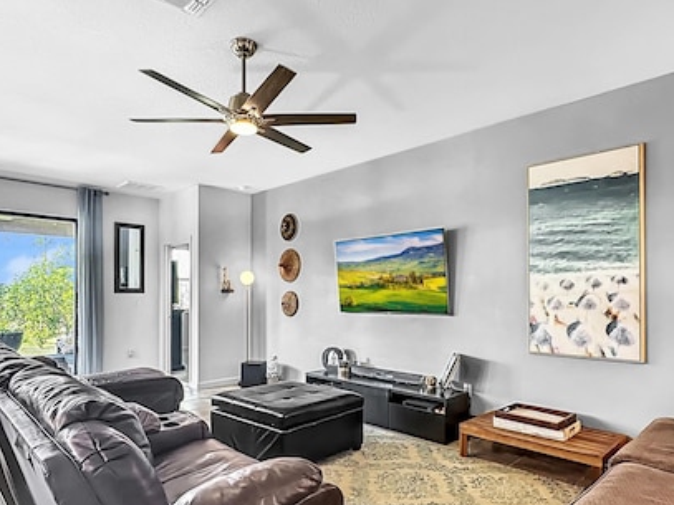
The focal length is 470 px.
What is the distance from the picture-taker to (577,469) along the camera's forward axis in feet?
11.3

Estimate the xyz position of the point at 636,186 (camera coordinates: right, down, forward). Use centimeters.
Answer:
(216, -47, 346)

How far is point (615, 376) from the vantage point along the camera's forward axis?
3482 mm

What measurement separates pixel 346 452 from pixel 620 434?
6.74 ft

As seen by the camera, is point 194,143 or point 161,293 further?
point 161,293

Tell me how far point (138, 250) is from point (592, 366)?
625 centimetres

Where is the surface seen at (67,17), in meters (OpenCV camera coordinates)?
(-1.48, -1.28, 2.67)

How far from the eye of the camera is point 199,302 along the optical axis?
6.38 meters

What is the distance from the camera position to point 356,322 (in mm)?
5553

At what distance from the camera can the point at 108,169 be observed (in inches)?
228

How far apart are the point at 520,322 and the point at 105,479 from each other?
3.55 metres

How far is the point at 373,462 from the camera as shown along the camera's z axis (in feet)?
11.9

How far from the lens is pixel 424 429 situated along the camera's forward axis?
4.15 m

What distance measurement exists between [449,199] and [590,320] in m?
1.72

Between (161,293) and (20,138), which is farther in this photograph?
(161,293)

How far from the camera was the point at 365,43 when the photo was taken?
2953 millimetres

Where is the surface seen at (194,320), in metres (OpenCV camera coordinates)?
(-1.94, 0.94, 6.39)

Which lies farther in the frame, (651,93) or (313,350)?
(313,350)

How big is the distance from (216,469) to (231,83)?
8.32ft

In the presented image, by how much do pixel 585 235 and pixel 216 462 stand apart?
3.08m

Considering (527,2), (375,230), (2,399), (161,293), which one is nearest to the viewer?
(2,399)

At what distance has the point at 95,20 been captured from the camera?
2.69 m

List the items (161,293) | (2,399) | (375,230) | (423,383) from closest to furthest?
1. (2,399)
2. (423,383)
3. (375,230)
4. (161,293)
